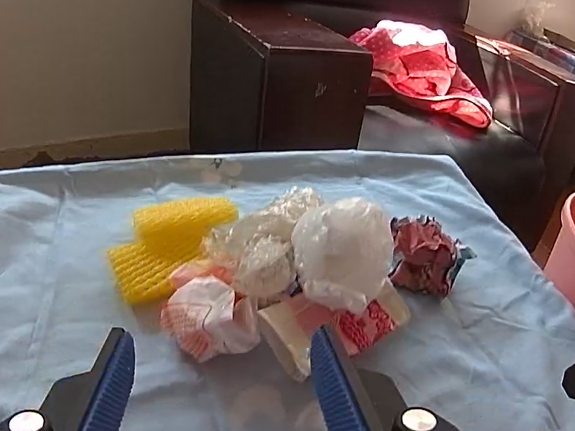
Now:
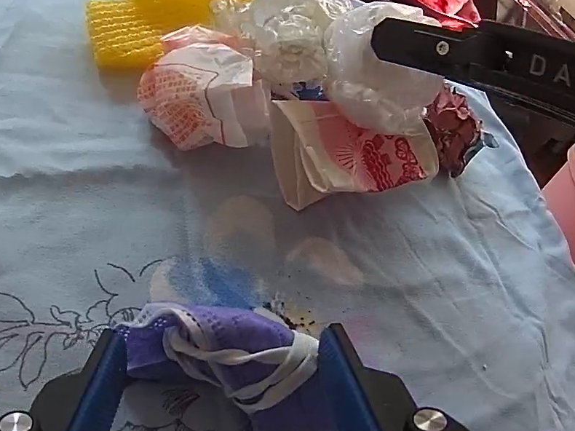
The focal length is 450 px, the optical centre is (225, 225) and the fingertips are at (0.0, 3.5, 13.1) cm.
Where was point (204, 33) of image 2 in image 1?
[200, 266]
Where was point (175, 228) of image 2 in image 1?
[207, 422]
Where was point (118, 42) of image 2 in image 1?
[138, 283]
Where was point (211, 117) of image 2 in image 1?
[214, 340]
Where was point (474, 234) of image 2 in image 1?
[470, 342]
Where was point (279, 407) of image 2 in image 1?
out of view
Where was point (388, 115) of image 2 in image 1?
[350, 301]
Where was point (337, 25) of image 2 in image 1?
[297, 234]
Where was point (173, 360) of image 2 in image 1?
out of view
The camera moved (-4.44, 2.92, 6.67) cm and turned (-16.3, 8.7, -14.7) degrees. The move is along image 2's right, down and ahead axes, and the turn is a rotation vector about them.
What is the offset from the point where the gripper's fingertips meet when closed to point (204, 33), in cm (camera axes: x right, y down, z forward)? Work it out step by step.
In image 1: (200, 266)
Lens distortion: too large to triangulate
Estimated depth ≈ 20.1 cm
Right of the camera ≈ -1.0 cm
Down from the camera ≈ -9.1 cm
Offset = (right, down, depth) − fingertips = (-1.0, -9.1, 20.1) − (0.0, 3.5, 13.1) = (-1.0, -12.6, 7.0) cm
Between the fingers? no
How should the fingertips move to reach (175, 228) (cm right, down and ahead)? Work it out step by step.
In image 1: (207, 422)
Lens distortion: significant, but it mostly cancels in the depth
Without the rotation = (207, 422) rotated by (16.3, -8.7, 14.7) degrees = (110, 268)
Parallax in x = 110 − 175 = -65 px
Pixels from centre = 110 − 225 = -115 px
Depth = (focal length × move right − pixels from centre × move ahead) ÷ parallax = (450 × (-4.44) − (-115) × 6.67) ÷ (-65) = (-1998 − (-767.05)) ÷ (-65) = -1230.95 ÷ (-65) = 18.9 cm
Right of the camera = (x − centre x) × depth ÷ focal length = (175 − 225) × 18.9 ÷ 450 = -2.1 cm
Down from the camera = (y − centre y) × depth ÷ focal length = (228 − 225) × 18.9 ÷ 450 = 0.1 cm
Offset = (right, down, depth) − fingertips = (-2.1, 0.1, 18.9) − (0.0, 3.5, 13.1) = (-2.1, -3.4, 5.8) cm
Between the fingers? no
